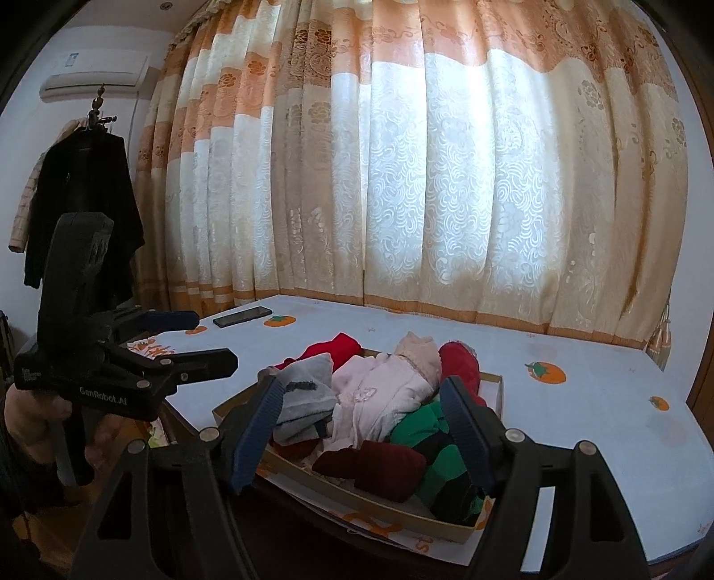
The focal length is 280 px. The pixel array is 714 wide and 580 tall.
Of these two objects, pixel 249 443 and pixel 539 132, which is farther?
pixel 539 132

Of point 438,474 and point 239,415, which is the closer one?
point 239,415

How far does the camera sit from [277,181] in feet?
2.794

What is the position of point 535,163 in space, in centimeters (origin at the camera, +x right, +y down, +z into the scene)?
(43.6, -34.5, 50.4)

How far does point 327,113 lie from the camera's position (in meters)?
0.715

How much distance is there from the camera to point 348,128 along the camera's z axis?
0.697 metres

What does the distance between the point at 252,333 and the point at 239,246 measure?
521 mm

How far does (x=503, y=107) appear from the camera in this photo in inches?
19.44

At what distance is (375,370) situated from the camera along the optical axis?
31.0 centimetres

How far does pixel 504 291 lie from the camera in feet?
2.137

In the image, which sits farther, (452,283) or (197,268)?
(197,268)

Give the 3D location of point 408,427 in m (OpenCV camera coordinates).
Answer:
(0.052, 0.127, 0.259)

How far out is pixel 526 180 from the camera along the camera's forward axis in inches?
20.93

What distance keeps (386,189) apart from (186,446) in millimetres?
754

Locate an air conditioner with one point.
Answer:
[94,76]

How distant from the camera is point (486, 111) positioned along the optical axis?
523 millimetres

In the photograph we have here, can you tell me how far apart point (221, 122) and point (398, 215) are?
2.852 ft

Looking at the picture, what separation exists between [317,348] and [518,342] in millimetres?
436
